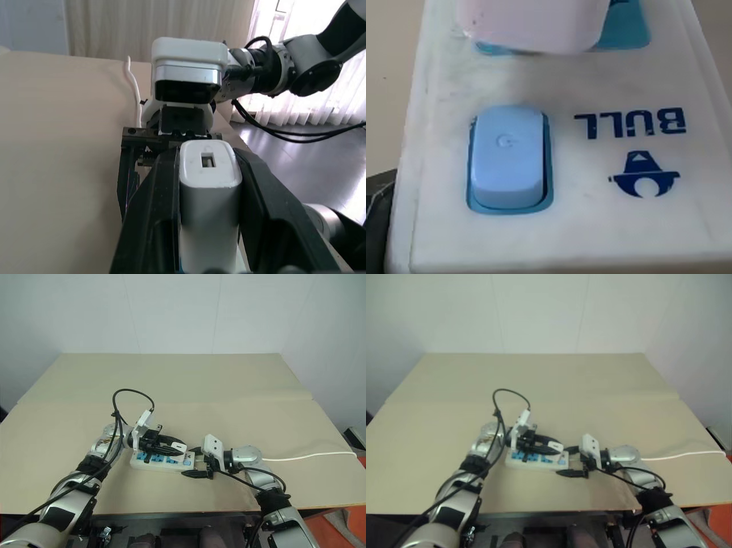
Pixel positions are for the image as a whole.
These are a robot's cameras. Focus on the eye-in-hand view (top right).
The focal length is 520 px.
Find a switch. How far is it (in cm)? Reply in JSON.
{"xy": [505, 160], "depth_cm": 7.8}
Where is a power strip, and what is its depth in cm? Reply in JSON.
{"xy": [580, 190], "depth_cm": 7.6}
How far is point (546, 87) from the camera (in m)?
0.089
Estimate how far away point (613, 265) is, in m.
0.069
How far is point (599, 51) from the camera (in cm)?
9.4
